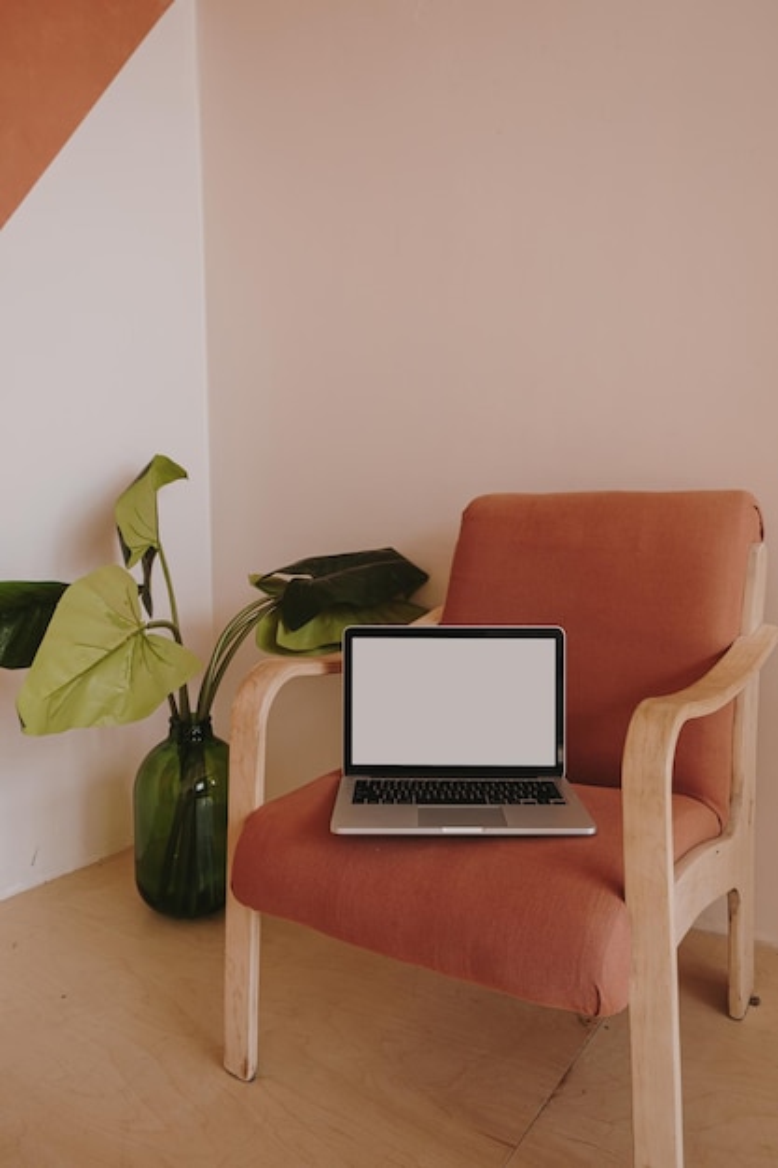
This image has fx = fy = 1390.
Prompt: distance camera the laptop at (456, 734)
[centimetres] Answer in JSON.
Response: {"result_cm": 189.3}

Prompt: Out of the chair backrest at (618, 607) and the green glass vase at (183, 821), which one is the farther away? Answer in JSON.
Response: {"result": "green glass vase"}

